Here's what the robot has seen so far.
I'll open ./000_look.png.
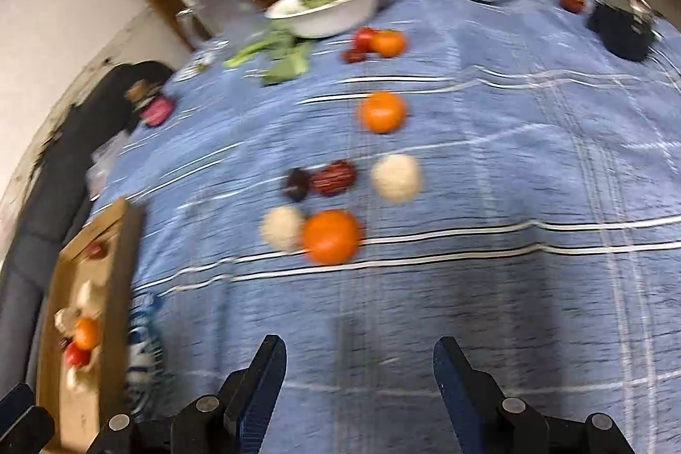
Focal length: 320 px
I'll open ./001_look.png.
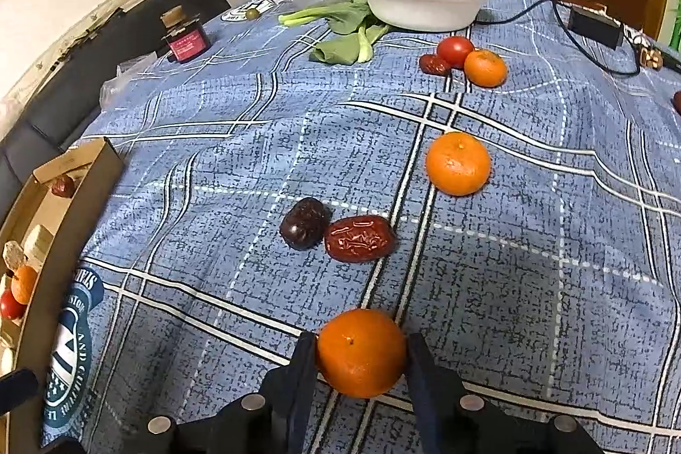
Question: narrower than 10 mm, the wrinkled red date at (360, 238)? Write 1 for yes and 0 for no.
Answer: 0

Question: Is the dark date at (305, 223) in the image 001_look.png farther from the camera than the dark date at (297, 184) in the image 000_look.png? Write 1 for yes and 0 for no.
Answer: 0

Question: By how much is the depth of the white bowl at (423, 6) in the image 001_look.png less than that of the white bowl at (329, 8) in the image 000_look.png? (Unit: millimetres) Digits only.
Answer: 59

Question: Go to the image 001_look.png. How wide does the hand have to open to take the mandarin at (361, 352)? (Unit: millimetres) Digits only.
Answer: 32

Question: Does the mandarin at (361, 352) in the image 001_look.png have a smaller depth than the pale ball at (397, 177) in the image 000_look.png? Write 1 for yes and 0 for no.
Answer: 1

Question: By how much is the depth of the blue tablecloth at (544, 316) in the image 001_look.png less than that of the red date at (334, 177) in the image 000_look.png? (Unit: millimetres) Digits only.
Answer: 85

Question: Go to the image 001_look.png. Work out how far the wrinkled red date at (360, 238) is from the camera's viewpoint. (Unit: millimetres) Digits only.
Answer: 138

